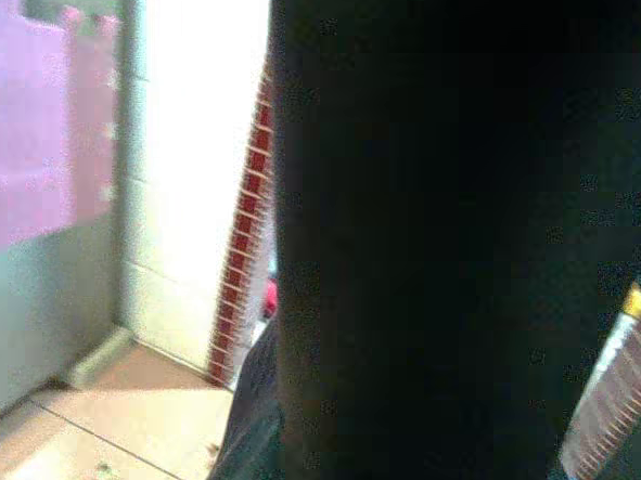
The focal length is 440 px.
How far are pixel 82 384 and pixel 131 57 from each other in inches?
29.07

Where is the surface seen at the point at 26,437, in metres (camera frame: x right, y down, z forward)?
(-0.597, 0.401, 0.907)

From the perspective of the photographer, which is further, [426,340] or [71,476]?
[71,476]

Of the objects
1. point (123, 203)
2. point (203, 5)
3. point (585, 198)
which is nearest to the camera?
point (585, 198)

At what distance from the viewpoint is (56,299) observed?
921 mm

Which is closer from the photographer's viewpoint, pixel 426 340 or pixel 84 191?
pixel 426 340

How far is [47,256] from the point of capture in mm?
856

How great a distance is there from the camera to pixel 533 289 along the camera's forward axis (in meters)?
0.06

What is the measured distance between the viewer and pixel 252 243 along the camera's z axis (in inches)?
38.64

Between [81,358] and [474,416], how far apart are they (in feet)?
3.85

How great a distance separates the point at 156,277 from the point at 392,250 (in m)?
1.15

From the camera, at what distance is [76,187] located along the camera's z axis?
0.86 m

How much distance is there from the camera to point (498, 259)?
62 mm

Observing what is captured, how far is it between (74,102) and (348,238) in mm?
884

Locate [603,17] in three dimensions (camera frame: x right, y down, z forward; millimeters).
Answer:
(33, -26, 52)

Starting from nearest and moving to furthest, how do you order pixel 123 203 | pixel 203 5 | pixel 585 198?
pixel 585 198, pixel 203 5, pixel 123 203

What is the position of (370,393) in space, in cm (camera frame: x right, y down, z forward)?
(0.8, 2.6, 7.5)

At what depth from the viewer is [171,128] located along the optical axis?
0.96 m

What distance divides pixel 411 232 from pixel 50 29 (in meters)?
0.84

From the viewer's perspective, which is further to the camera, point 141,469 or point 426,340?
point 141,469

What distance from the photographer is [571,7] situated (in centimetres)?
5.2

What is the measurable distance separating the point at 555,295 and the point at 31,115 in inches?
33.55

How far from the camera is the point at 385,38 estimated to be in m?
0.06
